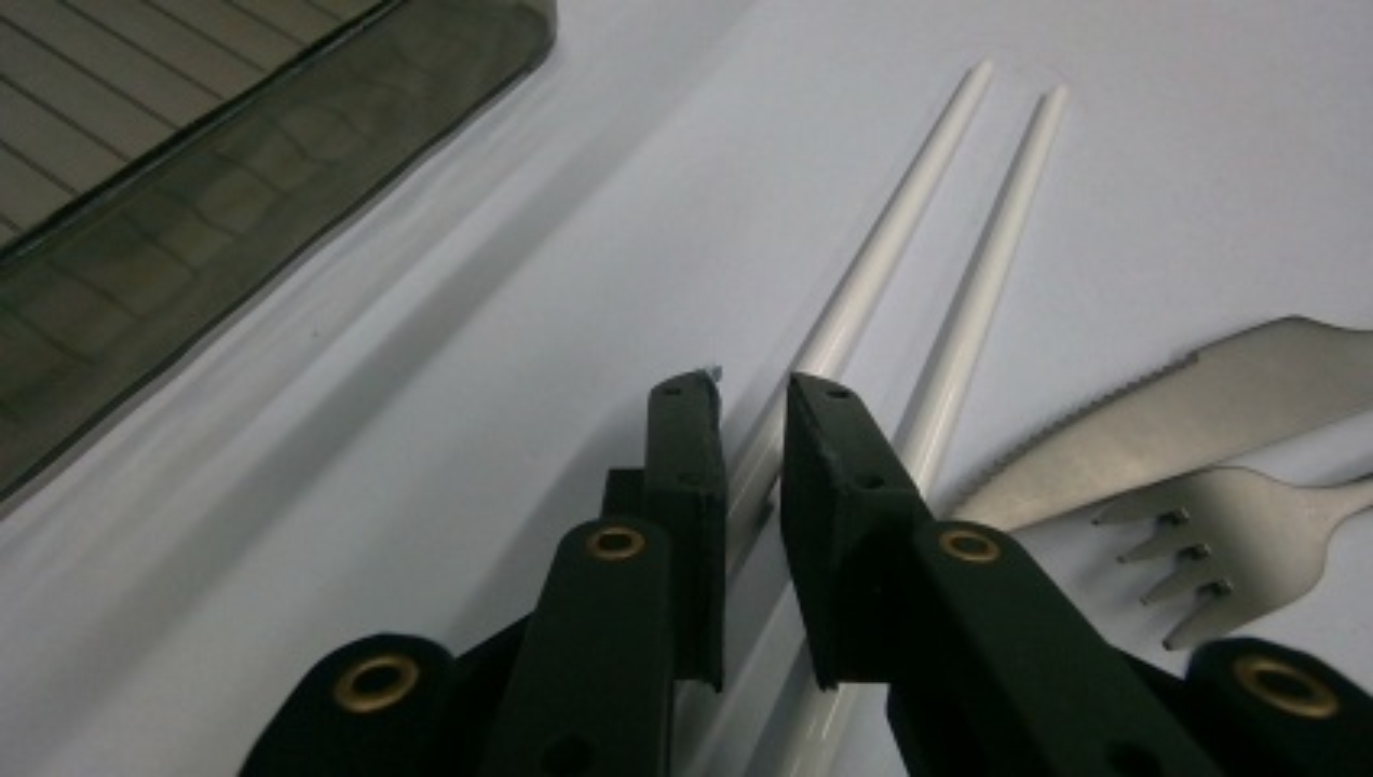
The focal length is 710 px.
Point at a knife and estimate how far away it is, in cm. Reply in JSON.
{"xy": [1274, 380], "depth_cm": 13.3}
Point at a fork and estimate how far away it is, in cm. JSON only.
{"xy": [1245, 526], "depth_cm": 11.9}
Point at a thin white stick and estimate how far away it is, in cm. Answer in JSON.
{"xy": [827, 707], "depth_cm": 9.8}
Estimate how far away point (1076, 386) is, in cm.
13.1
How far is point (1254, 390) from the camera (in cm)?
13.2
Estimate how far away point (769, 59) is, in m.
0.163
